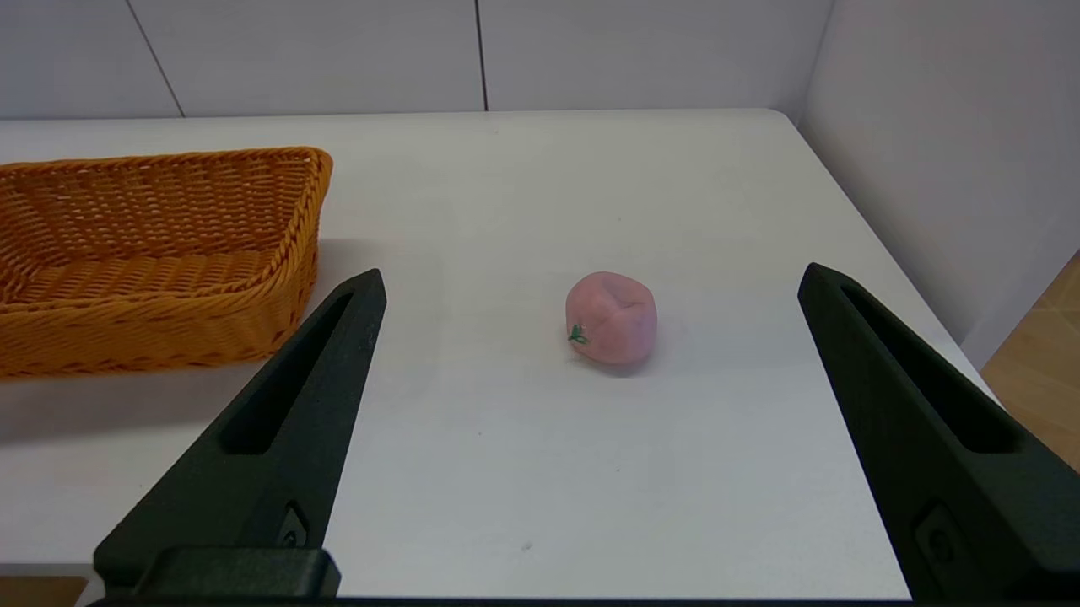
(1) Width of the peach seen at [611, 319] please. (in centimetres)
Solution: The width of the peach seen at [611, 319] is 6.0 centimetres.
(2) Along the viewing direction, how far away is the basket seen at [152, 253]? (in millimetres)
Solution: Along the camera's viewing axis, the basket seen at [152, 253] is 475 millimetres out.
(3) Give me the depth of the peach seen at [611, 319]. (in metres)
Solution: From where the picture was taken, the peach seen at [611, 319] is about 0.353 metres away.
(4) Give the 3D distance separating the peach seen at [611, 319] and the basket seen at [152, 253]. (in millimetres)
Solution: distance from the peach seen at [611, 319] to the basket seen at [152, 253] is roughly 407 millimetres
